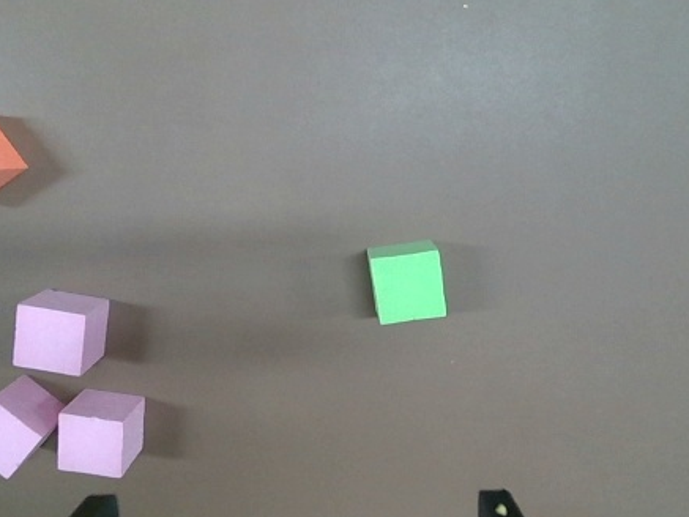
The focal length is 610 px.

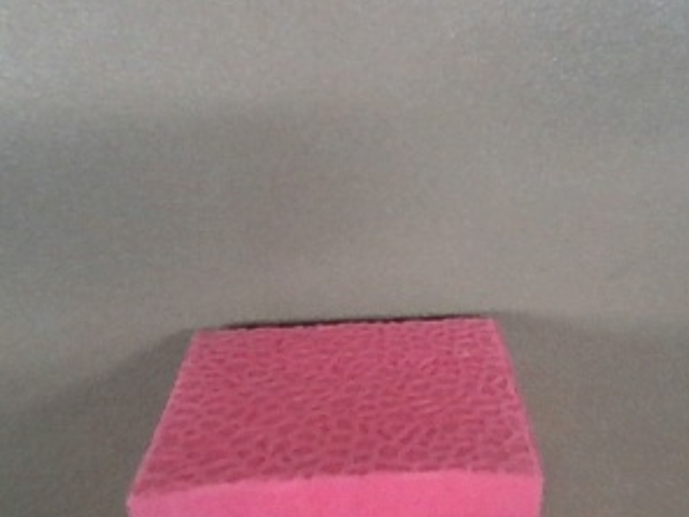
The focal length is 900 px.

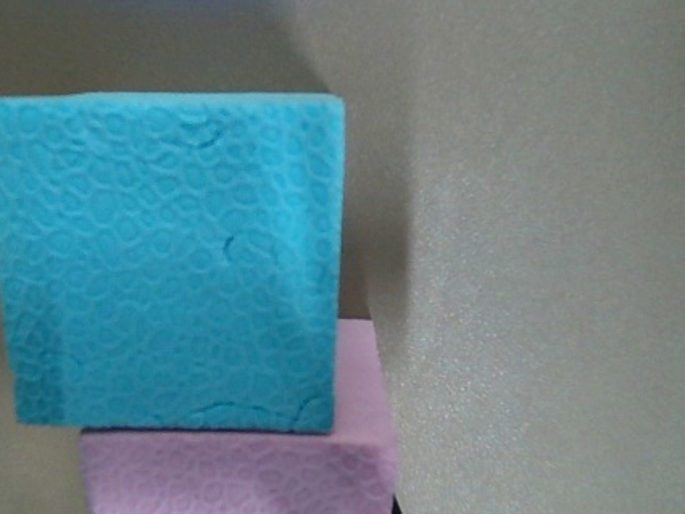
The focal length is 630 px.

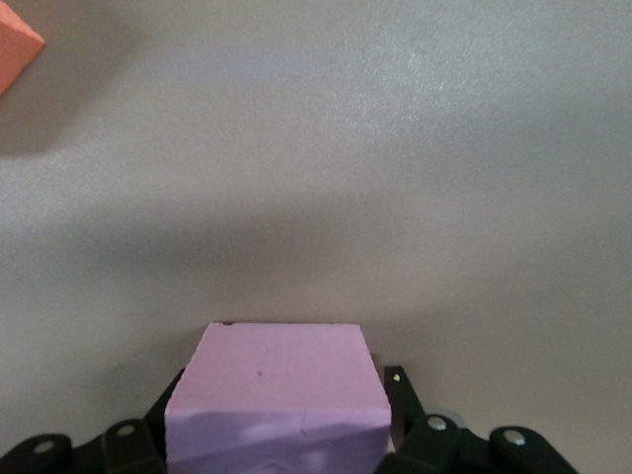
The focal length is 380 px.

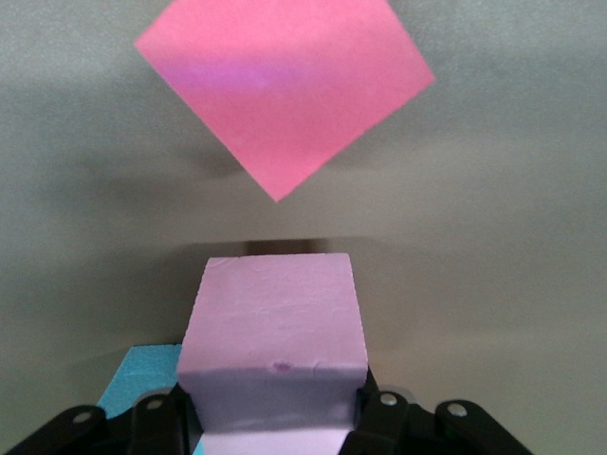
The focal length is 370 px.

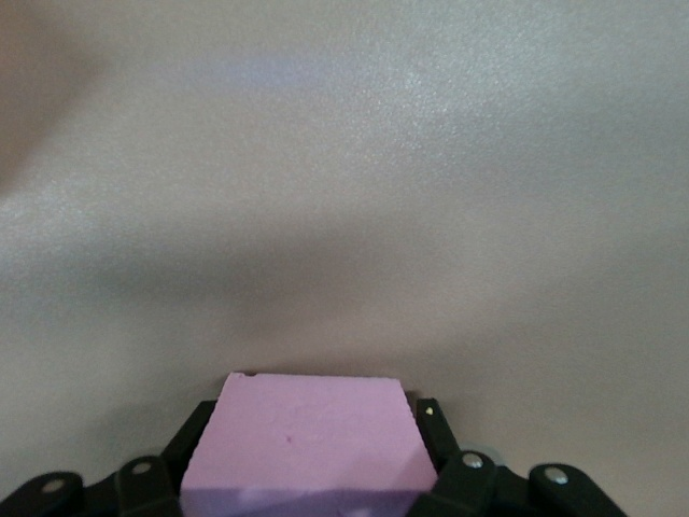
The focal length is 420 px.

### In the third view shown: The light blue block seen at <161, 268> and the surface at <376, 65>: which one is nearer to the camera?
light blue block seen at <161, 268>

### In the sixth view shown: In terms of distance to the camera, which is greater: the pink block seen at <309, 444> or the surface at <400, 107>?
surface at <400, 107>

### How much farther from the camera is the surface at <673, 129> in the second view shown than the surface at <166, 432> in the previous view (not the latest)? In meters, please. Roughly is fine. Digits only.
0.08

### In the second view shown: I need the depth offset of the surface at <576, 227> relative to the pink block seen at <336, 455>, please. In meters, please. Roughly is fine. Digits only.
0.05

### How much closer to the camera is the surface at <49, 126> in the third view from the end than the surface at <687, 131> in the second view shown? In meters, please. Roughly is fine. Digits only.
0.03

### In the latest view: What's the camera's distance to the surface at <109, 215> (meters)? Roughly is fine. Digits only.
0.14

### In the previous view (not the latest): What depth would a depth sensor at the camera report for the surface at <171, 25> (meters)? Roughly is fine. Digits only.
0.10

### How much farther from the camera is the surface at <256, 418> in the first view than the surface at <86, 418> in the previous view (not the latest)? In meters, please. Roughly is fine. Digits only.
0.51

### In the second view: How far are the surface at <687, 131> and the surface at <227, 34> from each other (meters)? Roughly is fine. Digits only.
0.09

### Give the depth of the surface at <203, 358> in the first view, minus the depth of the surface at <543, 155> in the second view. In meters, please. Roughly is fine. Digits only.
0.43

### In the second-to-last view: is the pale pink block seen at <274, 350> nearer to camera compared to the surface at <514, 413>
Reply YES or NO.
YES

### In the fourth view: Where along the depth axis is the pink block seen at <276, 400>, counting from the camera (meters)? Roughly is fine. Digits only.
0.11

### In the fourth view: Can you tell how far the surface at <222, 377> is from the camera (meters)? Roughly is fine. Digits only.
0.12

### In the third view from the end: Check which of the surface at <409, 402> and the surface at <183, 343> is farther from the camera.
surface at <183, 343>

